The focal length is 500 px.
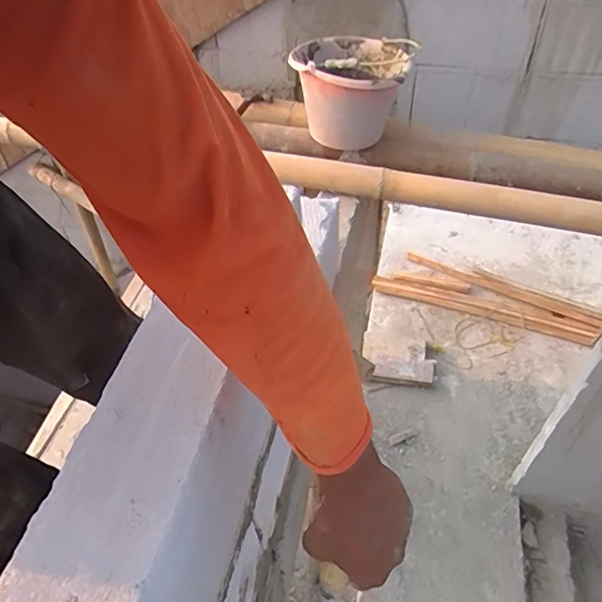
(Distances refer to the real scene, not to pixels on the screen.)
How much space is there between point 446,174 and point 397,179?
0.381ft

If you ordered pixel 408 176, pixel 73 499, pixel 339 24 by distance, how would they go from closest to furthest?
pixel 73 499
pixel 408 176
pixel 339 24

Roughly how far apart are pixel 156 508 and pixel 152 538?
2.0 centimetres

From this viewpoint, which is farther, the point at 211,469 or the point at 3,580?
the point at 211,469

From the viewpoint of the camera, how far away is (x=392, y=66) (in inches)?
46.81

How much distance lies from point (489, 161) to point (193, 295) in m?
1.125

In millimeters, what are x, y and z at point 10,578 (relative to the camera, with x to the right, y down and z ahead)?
(-189, 180, 325)

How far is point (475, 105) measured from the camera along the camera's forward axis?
4.612ft

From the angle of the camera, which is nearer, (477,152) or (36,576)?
(36,576)

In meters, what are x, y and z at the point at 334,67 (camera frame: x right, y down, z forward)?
(0.074, -0.517, 1.108)

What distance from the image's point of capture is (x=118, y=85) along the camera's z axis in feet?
0.695

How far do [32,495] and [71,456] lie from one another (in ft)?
1.262

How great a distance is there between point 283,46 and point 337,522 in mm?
1392

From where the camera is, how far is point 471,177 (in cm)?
124.3

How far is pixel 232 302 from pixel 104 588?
201 mm

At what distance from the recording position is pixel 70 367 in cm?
64.0

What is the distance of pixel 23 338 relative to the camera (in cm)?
58.0

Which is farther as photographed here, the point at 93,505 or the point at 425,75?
the point at 425,75

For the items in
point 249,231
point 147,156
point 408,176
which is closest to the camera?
point 147,156

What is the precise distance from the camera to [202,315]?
311 mm

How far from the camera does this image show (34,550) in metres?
0.336

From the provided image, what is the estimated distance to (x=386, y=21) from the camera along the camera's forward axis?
135.8 centimetres

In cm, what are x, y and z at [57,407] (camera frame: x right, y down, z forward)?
(-56.3, 24.7, 115.7)
